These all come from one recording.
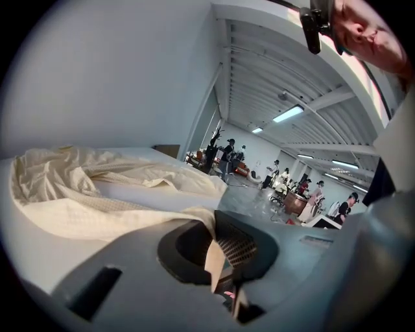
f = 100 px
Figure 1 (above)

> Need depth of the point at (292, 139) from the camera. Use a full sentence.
The image puts the point at (292, 139) at a depth of 321 centimetres.
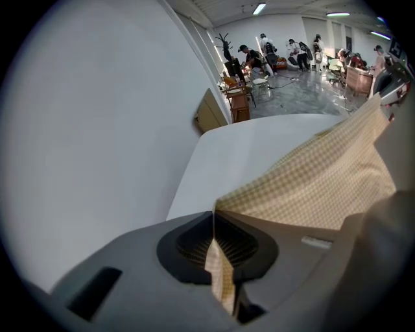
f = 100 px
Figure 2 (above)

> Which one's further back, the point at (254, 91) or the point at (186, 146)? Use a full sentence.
As for the point at (254, 91) and the point at (186, 146), the farther away is the point at (254, 91).
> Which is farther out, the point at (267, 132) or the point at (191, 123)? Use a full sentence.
Out of the point at (267, 132) and the point at (191, 123), the one further from the camera is the point at (191, 123).
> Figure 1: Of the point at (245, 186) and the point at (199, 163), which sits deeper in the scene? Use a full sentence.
Depth comparison of the point at (245, 186) and the point at (199, 163): the farther is the point at (245, 186).
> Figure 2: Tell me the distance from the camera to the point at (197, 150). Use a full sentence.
From the lens, the point at (197, 150) is about 34 centimetres away.
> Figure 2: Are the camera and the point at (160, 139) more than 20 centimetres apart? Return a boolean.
True
